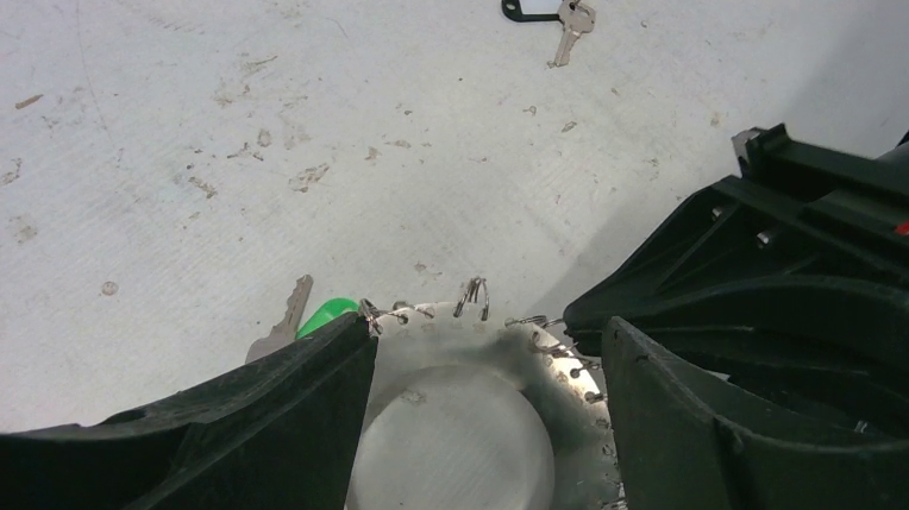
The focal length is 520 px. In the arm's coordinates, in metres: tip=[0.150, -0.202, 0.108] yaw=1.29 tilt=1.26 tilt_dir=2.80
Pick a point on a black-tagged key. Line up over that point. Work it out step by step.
Black-tagged key: at (540, 2)
Going straight down, the gripper lands at: (453, 375)
Gap right in the image: about 0.045 m
Gap up in the image: about 0.236 m
Image right, in the arm's axes = (cos(yaw), sin(yaw)) = (cos(1.29), sin(1.29)) = (0.277, 0.961)
Image up, in the arm's axes = (-sin(yaw), cos(yaw)) = (-0.961, 0.277)
Move = gap right * image right + gap up * image up = 0.045 * (0.277, 0.961) + 0.236 * (-0.961, 0.277) = (-0.214, 0.109) m
Target = tip + move = (0.150, -0.202) + (-0.214, 0.109) = (-0.064, -0.093) m
Distance to move = sqrt((-0.214)^2 + 0.109^2) = 0.240 m
Lined up before the move (within 0.02 m)? 0.240 >= 0.02, so no
